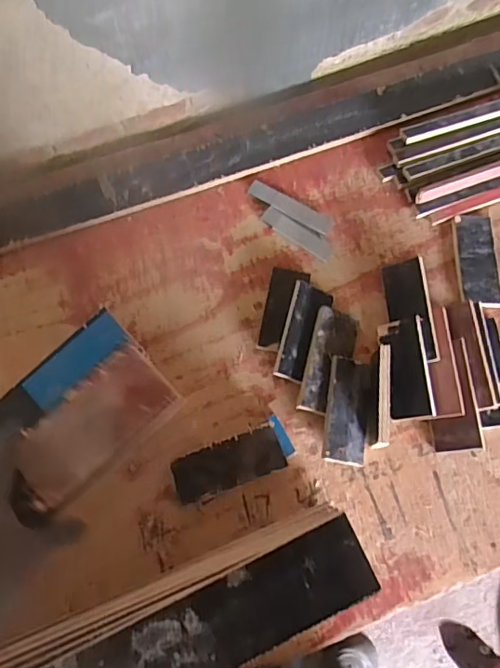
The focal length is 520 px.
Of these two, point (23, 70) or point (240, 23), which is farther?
point (240, 23)

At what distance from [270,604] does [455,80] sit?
866 millimetres

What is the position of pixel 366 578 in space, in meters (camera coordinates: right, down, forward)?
(0.116, 0.242, 0.514)

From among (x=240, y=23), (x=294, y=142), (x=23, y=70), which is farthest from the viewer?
(x=294, y=142)

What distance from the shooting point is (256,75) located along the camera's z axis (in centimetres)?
86.5

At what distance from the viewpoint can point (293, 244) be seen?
2.699 feet

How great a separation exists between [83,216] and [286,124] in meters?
0.37

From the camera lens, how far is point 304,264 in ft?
2.67

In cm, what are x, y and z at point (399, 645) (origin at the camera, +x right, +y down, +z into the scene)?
(37.1, 77.3, 129.0)

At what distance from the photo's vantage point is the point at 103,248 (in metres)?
0.81

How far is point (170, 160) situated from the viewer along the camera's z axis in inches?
33.56

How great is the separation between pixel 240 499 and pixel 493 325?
0.46 meters

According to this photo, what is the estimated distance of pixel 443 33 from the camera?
94.8cm

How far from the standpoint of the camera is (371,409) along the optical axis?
2.433 ft

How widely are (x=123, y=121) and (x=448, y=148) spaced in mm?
536

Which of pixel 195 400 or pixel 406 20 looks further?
pixel 406 20

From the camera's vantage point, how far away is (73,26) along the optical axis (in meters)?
0.66

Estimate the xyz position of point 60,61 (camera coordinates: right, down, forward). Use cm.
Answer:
(-25.5, -36.7, 70.0)

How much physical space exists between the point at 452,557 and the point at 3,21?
896mm

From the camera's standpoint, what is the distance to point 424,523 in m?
0.72

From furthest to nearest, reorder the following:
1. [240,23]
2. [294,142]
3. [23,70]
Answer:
1. [294,142]
2. [240,23]
3. [23,70]

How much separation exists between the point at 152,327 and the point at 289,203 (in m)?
0.30
